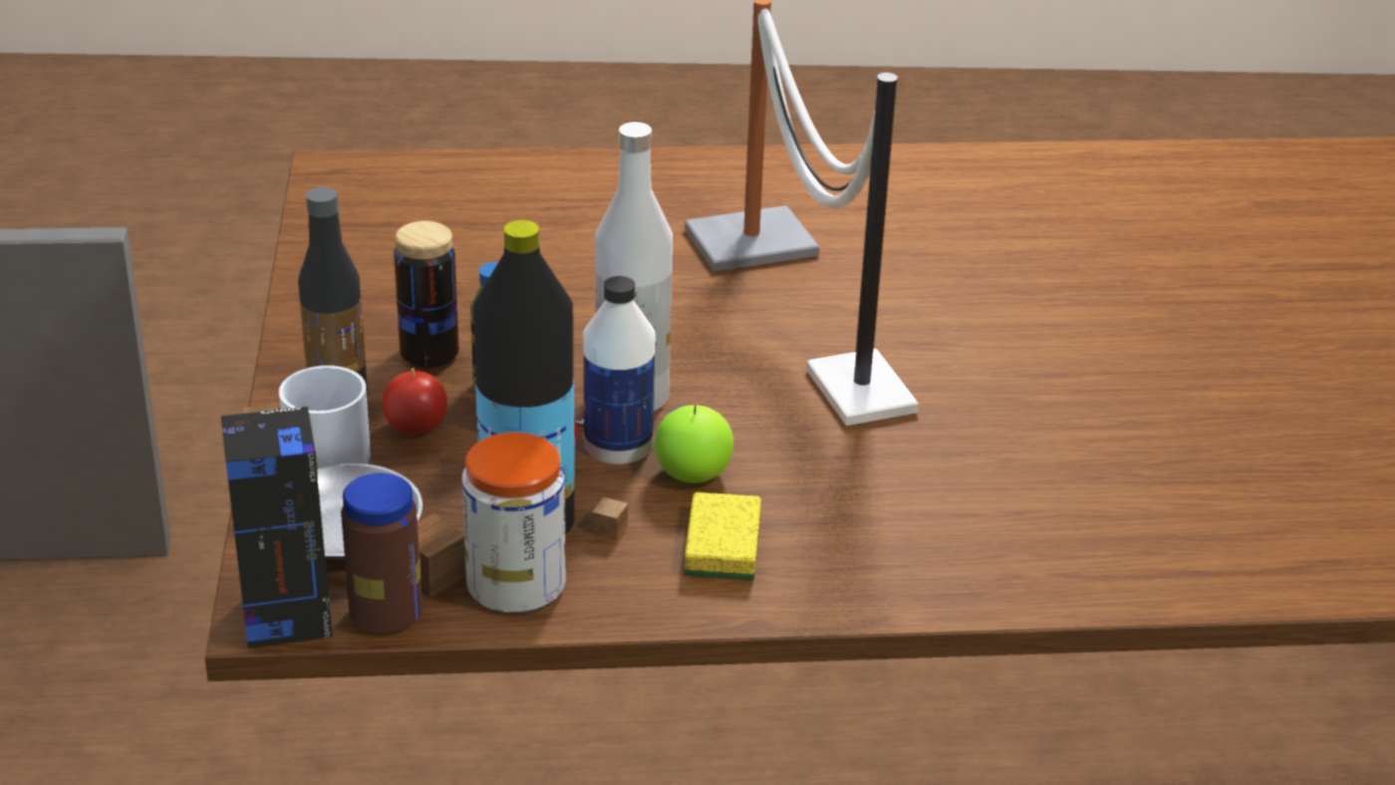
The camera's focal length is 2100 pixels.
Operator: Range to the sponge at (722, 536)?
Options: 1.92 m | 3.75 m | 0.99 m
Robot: 1.92 m
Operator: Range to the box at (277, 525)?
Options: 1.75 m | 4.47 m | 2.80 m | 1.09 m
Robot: 1.75 m
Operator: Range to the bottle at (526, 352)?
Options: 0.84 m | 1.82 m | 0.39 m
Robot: 1.82 m
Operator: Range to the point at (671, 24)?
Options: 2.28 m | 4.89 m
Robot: 4.89 m
